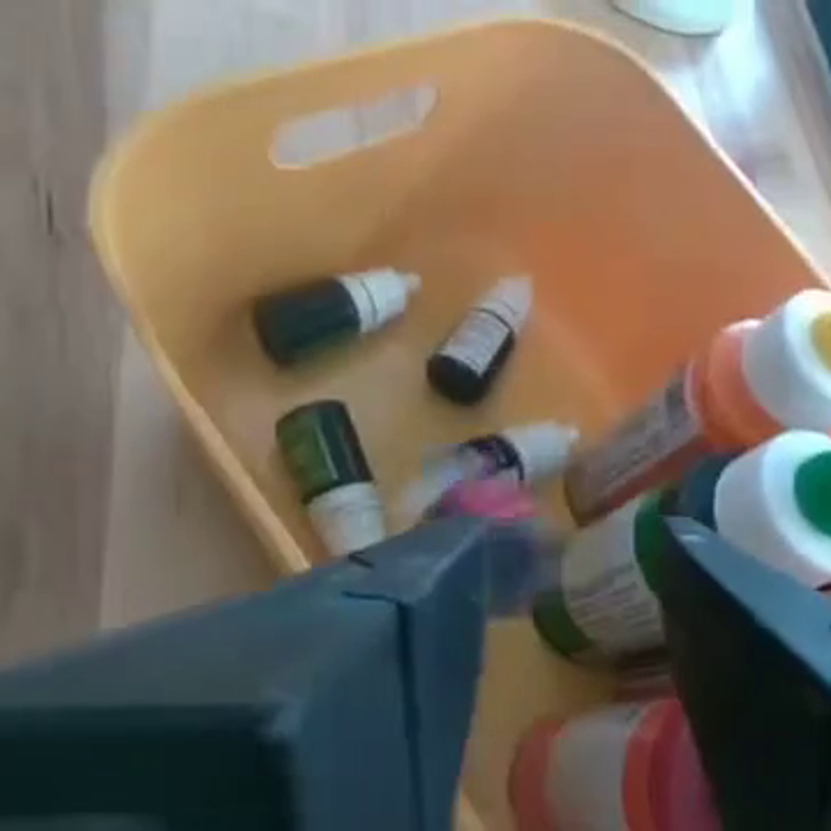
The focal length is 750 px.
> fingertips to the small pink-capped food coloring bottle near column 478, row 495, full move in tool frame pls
Left: 1.9 cm, down: 3.2 cm and forward: 8.1 cm.
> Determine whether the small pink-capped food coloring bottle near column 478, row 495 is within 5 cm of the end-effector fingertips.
No.
